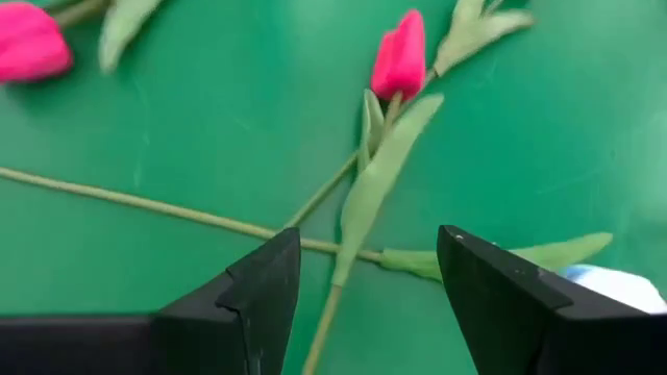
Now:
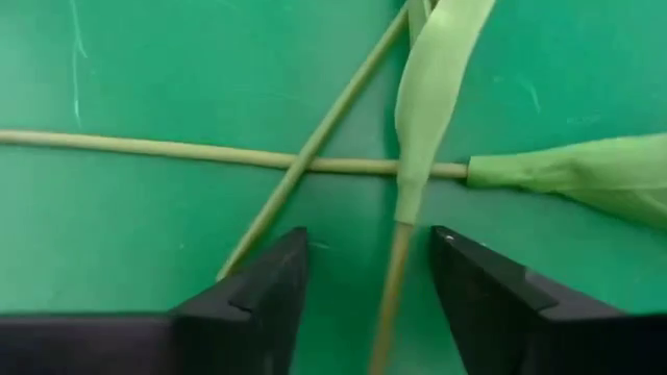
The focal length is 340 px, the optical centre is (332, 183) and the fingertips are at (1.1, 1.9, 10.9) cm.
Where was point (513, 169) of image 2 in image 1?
[408, 260]
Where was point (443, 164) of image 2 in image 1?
[366, 251]
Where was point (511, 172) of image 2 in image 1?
[407, 262]
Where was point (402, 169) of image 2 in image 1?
[341, 252]
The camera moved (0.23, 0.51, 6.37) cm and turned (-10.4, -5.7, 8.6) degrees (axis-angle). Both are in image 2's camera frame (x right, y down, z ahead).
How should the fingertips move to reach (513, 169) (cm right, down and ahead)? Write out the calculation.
Same point in image 1: (408, 260)
Lens distortion: small
Corrected for the turn = (408, 260) rotated by (10.4, 5.7, -8.6) degrees = (449, 184)
Disparity in x = 449 − 513 = -64 px
Pixels from centre = 449 − 332 = 117 px
Depth = (focal length × move right − pixels from centre × move ahead) / disparity = (340 × 0.23 − 117 × 6.37) / (-64) = (78.2 − 745.29) / (-64) = -667.09 / (-64) = 10.4 cm
Right of the camera = (x − centre x) × depth / focal length = (513 − 332) × 10.4 / 340 = 5.5 cm
Down from the camera = (y − centre y) × depth / focal length = (169 − 183) × 10.4 / 340 = -0.4 cm
Offset = (right, down, depth) − fingertips = (5.5, -0.4, 10.4) − (1.1, 1.9, 10.9) = (4.4, -2.3, -0.5) cm
Would the fingertips close on that exact spot? no
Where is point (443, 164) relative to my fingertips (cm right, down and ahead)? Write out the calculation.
Same point in image 1: (366, 251)
Lens distortion: small
Corrected for the turn = (366, 251) rotated by (10.4, 5.7, -8.6) degrees = (405, 181)
Disparity in x = 405 − 443 = -38 px
Pixels from centre = 405 − 332 = 73 px
Depth = (focal length × move right − pixels from centre × move ahead) / disparity = (340 × 0.23 − 73 × 6.37) / (-38) = (78.2 − 465.01) / (-38) = -386.81 / (-38) = 10.2 cm
Right of the camera = (x − centre x) × depth / focal length = (443 − 332) × 10.2 / 340 = 3.3 cm
Down from the camera = (y − centre y) × depth / focal length = (164 − 183) × 10.2 / 340 = -0.6 cm
Offset = (right, down, depth) − fingertips = (3.3, -0.6, 10.2) − (1.1, 1.9, 10.9) = (2.2, -2.5, -0.7) cm
Would the fingertips close on that exact spot? no
